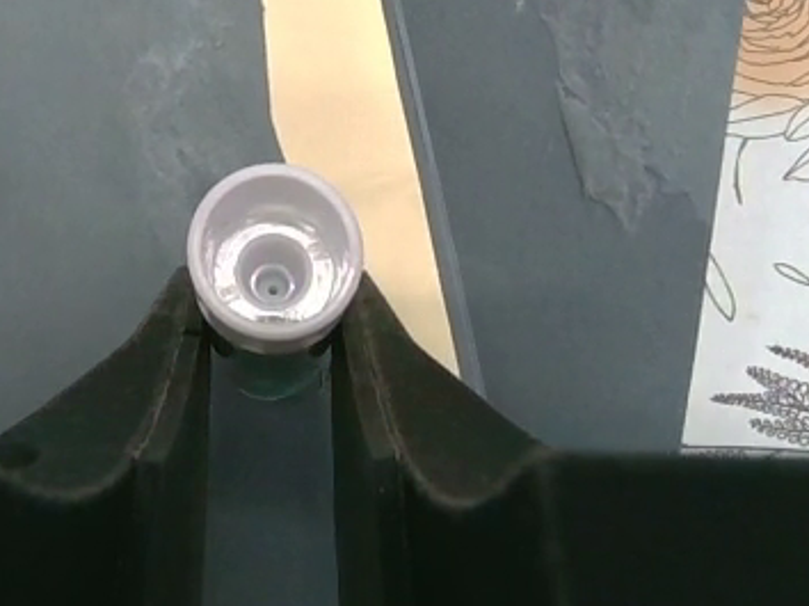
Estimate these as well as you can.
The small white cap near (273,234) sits 10.1 centimeters from the camera.
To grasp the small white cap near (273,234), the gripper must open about 1.9 centimeters.
